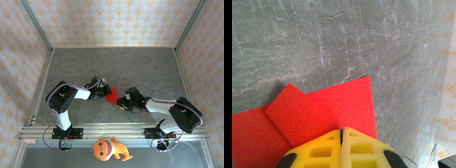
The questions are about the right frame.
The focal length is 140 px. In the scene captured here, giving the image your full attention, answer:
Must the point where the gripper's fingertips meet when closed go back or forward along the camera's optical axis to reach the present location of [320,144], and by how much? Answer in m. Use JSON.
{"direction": "back", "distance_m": 0.022}

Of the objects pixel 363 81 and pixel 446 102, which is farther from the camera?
pixel 446 102

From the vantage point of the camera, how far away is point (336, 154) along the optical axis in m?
0.062

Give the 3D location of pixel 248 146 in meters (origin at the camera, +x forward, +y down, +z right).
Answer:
(0.055, 0.025, -0.038)

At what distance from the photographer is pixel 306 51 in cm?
7.0

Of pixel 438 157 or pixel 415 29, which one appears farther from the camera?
pixel 438 157

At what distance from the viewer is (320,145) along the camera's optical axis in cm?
7.1

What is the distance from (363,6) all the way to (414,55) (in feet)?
0.452

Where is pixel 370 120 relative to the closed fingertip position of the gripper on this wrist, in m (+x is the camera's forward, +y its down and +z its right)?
(0.026, -0.003, 0.023)

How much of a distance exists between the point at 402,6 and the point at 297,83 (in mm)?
146

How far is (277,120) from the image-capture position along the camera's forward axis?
61 millimetres

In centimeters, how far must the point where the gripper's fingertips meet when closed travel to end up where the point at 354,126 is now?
1.4

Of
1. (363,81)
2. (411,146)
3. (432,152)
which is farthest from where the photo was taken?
(432,152)

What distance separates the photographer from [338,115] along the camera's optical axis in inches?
3.57

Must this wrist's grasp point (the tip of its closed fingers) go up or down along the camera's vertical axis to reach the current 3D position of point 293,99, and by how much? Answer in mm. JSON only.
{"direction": "up", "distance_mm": 28}

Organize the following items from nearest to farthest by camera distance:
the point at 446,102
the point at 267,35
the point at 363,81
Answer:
the point at 267,35 < the point at 363,81 < the point at 446,102

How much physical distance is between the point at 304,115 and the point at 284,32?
4.0 centimetres

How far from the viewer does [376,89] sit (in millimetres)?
129

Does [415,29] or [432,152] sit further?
[432,152]

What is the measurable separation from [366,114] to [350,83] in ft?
0.109

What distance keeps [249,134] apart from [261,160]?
14mm

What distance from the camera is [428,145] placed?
413mm

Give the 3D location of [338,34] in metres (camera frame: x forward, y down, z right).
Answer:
(0.084, -0.030, -0.002)

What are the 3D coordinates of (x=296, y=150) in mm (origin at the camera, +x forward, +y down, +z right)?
(65, 32, -22)

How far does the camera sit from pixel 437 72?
1.210 ft

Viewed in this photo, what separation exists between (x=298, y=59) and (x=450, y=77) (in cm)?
64.9

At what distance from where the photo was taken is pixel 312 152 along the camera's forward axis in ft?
0.221
